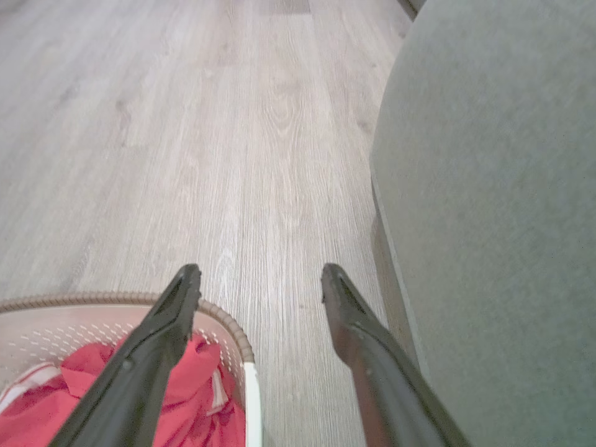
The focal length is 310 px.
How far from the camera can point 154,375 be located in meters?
0.073

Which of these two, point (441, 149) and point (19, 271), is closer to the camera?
point (441, 149)

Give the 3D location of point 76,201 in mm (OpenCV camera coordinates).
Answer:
(-406, -40, 514)

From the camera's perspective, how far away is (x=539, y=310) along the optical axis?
0.168 metres

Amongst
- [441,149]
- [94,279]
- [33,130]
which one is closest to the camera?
[441,149]

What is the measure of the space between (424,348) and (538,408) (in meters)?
0.106

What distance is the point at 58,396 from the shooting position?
0.283 m

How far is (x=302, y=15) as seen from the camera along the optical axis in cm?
96.4

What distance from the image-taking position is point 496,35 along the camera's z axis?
0.687 ft

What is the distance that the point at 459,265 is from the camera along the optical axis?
22.7cm

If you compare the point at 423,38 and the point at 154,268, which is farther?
the point at 154,268

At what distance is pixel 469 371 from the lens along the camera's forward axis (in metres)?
0.215

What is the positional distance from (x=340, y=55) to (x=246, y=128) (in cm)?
36.7

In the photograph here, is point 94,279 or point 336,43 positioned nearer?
point 94,279

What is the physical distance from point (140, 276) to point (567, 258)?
0.460 m

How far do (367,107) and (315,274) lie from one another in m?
0.417

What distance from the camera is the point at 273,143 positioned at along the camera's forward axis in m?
0.611

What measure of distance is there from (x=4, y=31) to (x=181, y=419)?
1.483 meters

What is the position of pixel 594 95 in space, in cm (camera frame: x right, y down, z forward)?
(13.5, -5.9, 15.3)

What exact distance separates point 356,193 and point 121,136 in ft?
1.662

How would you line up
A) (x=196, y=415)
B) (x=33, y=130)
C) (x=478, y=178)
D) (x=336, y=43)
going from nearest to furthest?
(x=478, y=178) → (x=196, y=415) → (x=33, y=130) → (x=336, y=43)

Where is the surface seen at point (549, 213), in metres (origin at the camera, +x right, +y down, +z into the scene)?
(0.123, -0.005, 0.166)

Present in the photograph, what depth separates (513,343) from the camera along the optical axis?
182 millimetres
